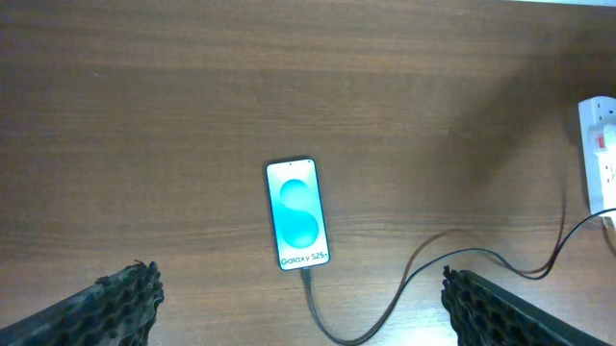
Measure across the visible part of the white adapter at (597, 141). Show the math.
Actual size ≈ 20.1 cm
Edges: (597, 96), (597, 211)
Size in pixels = 211 - 96 = 115 px
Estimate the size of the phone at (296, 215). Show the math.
Actual size ≈ 15.9 cm
Edges: (288, 159), (305, 266)
Size in pixels = √((305 - 288)² + (266 - 159)²) = 108 px
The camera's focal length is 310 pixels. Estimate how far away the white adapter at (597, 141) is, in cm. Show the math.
Distance from the camera = focal length × actual size / size in pixels = 310 × 20.1 / 115 = 54.2 cm
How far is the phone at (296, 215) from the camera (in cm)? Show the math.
Distance from the camera = focal length × actual size / size in pixels = 310 × 15.9 / 108 = 45.6 cm
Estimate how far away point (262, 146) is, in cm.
47.7
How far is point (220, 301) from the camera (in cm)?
44.2
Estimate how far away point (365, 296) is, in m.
0.470
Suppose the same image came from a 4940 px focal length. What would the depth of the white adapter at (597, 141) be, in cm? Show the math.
Distance from the camera = focal length × actual size / size in pixels = 4940 × 20.1 / 115 = 863.4 cm
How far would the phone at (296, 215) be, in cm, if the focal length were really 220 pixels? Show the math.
Distance from the camera = focal length × actual size / size in pixels = 220 × 15.9 / 108 = 32.4 cm
